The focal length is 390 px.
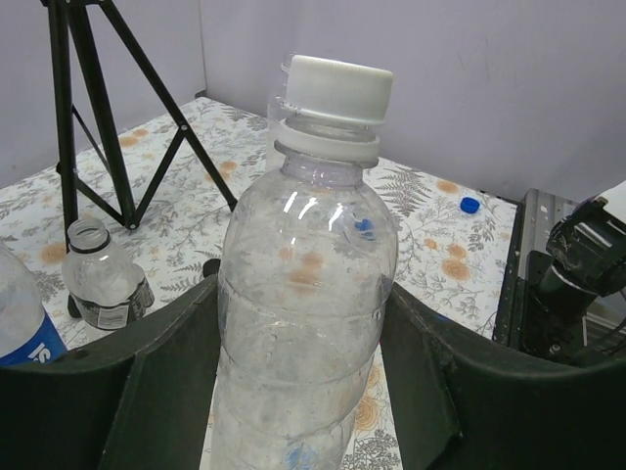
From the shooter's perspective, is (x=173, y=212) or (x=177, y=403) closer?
(x=177, y=403)

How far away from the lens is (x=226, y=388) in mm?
129

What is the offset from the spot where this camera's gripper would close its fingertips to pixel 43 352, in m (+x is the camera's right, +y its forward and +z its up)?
(-0.177, 0.109, -0.060)

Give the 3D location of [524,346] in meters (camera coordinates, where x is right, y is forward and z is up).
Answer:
(0.258, 0.446, -0.126)

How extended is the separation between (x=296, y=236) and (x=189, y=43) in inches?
33.92

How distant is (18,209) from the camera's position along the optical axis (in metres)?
0.537

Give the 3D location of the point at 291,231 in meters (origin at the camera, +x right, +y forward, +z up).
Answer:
(-0.004, 0.106, 0.002)

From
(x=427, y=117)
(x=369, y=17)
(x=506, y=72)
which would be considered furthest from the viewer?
(x=427, y=117)

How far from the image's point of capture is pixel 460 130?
27.77 inches

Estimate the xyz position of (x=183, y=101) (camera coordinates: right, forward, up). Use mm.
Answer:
(-277, 868, 312)

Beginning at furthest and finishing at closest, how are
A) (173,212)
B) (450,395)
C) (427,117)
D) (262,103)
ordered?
(262,103)
(427,117)
(173,212)
(450,395)

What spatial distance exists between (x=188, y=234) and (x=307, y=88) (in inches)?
18.33

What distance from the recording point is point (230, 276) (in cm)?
11.7

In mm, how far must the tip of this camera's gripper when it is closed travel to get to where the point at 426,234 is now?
480

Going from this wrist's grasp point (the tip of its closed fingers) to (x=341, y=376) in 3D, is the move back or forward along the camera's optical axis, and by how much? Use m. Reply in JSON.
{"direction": "back", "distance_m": 0.031}

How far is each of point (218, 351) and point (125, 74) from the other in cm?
73.2

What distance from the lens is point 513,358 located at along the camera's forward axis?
7.4 cm

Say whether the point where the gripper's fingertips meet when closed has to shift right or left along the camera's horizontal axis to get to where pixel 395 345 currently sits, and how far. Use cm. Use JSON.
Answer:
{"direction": "right", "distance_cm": 2.9}

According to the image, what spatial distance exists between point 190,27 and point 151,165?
0.354 m

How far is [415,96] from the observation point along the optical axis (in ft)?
2.318

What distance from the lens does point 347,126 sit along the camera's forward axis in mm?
102

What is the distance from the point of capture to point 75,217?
38.5 cm

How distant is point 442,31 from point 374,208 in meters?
0.647

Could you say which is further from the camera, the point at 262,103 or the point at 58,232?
the point at 262,103

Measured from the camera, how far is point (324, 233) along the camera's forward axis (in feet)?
0.346

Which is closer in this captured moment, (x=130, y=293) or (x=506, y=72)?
(x=130, y=293)

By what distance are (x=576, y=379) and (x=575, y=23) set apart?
27.68 inches
